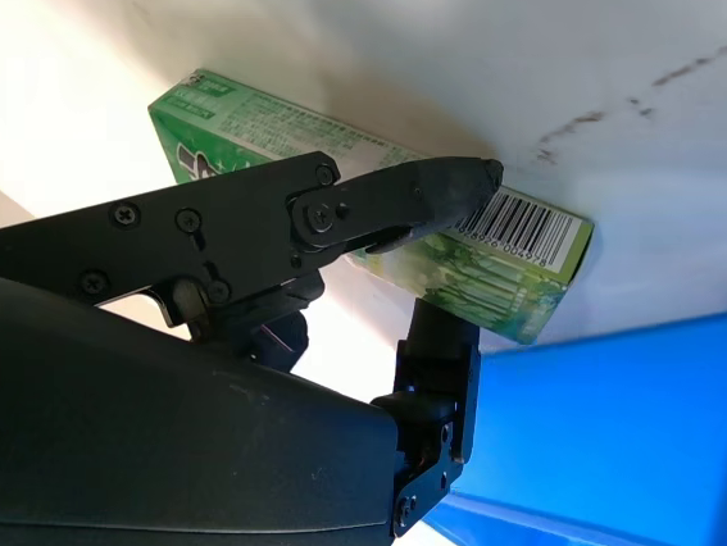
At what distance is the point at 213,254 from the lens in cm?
8.5

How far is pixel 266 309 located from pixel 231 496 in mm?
36

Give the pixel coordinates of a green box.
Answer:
(453, 273)

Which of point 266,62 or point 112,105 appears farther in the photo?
point 112,105

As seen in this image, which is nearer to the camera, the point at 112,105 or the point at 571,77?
the point at 571,77

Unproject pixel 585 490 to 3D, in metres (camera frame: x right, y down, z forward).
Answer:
(0.061, 0.060, 0.137)

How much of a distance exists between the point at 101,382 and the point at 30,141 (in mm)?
370

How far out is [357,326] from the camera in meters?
0.30

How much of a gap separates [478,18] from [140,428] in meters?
0.11

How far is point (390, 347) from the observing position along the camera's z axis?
301mm

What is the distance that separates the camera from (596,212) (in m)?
0.14

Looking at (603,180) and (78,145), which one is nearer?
(603,180)

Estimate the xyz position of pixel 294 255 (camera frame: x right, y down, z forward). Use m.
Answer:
(-0.013, -0.003, 0.093)

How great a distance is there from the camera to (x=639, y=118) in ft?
0.38

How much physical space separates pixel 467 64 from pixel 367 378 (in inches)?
10.88

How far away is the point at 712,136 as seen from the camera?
4.34 inches

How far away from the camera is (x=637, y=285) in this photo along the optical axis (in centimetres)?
15.7

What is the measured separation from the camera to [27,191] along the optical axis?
469 mm
